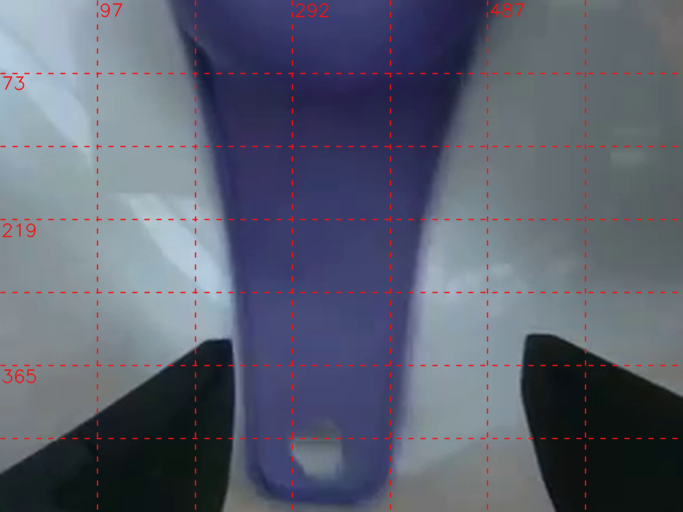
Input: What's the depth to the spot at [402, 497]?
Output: About 15.9 cm.
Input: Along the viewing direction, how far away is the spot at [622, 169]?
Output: Around 12.4 cm.
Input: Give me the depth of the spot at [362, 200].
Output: 12.5 cm, roughly.
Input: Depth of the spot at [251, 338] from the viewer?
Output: Around 13.8 cm.
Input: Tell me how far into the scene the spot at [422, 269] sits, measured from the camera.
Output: Maybe 13.3 cm.
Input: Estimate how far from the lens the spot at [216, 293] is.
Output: About 13.6 cm.
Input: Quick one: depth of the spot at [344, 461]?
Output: I'd estimate 15.2 cm.
